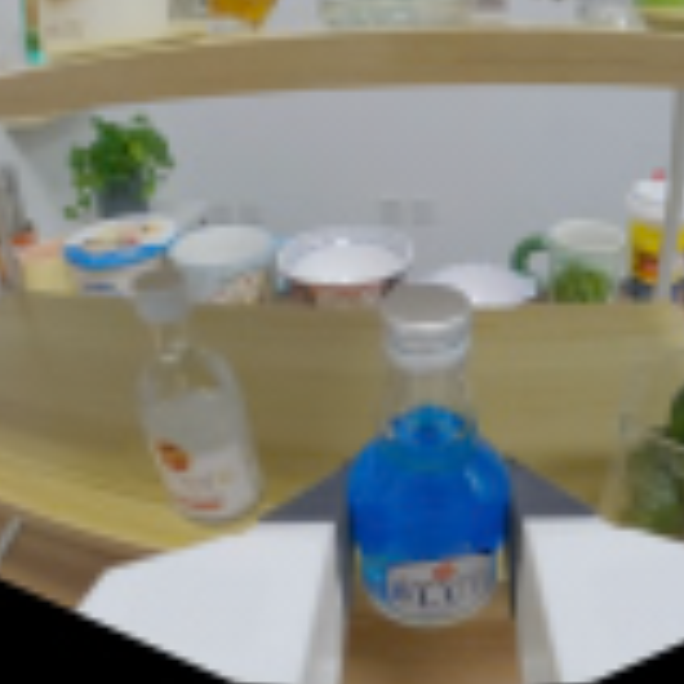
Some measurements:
Query: What distance separates the blue bottle located at x=429, y=513 from the two-tier wooden shelf located at x=500, y=61? Measure in m. Leave out the unit.
Result: 0.088
Query: How far does the camera sit from the blue bottle located at x=429, y=513? Measure in m. Leave out the unit.
Result: 0.108
Query: Now determine: the two-tier wooden shelf located at x=500, y=61 or the point at x=300, y=229, which is farther from the camera?
Result: point at x=300, y=229
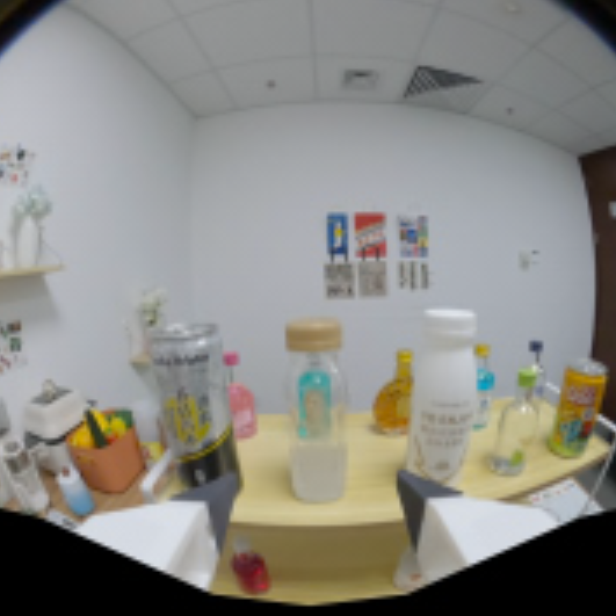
Query: What distance separates the squat amber bottle located at x=391, y=395 from the tan cap located at x=314, y=335? Measure in m. Leave out the unit.
Result: 0.157
Query: How far does the camera sit from the squat amber bottle located at x=391, y=395? Measure in m. Leave out the unit.
Result: 0.307
Query: Now determine: the orange pot located at x=109, y=457 or the small pink bottle located at x=241, y=398, which is farther from the camera?
Result: orange pot
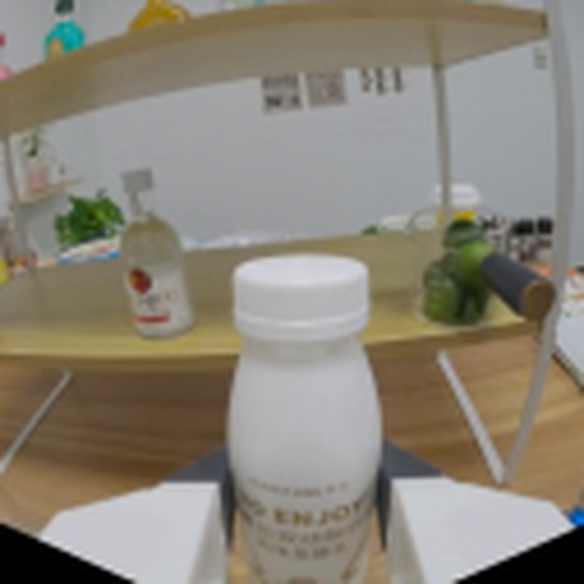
Query: What distance separates the red label located at x=154, y=278 from the point at x=563, y=34? Measure in m. Leave out the unit.
Result: 0.257
Query: How far does the camera sit from the point at x=457, y=328? Measure in m. Leave out the unit.
Result: 0.208
Query: Now determine: the white milk bottle located at x=301, y=425 or the orange bottle located at x=163, y=2, which is farther from the camera?
Result: orange bottle
